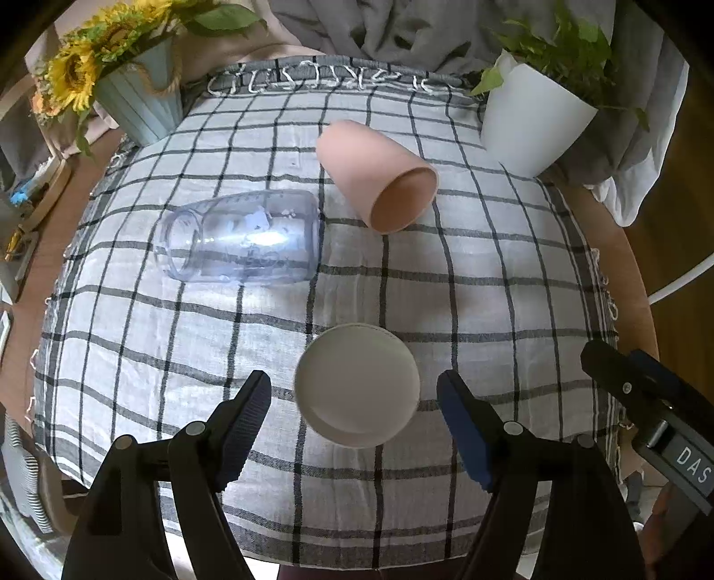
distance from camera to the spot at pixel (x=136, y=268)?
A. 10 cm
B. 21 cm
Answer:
B.
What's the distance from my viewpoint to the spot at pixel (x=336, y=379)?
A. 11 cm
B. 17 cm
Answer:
A.
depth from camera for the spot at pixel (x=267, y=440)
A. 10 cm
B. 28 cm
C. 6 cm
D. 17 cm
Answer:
D.
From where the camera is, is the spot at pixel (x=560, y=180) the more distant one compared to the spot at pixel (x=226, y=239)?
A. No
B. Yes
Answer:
B.
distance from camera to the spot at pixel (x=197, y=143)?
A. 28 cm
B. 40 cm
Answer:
A.
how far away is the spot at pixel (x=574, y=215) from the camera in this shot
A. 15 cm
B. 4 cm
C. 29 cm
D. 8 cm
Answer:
C.
